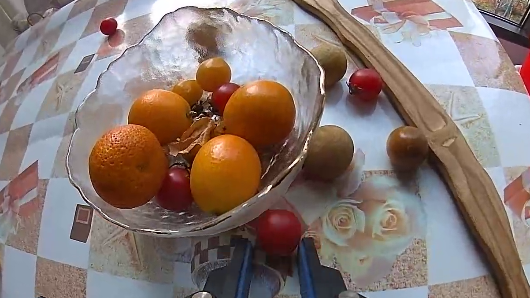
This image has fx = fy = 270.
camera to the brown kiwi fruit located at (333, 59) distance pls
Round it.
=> about 15 centimeters
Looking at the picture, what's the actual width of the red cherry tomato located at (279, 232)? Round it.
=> about 2 centimeters
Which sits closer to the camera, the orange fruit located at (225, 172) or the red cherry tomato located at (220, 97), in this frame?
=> the orange fruit
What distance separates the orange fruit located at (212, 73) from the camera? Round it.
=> about 15 centimeters
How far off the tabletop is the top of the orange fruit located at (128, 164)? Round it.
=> about 6 centimeters
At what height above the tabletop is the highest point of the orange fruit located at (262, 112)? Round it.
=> about 4 centimeters
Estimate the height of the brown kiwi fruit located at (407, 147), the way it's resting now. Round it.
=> about 2 centimeters
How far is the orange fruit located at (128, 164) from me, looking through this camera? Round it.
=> about 10 centimeters
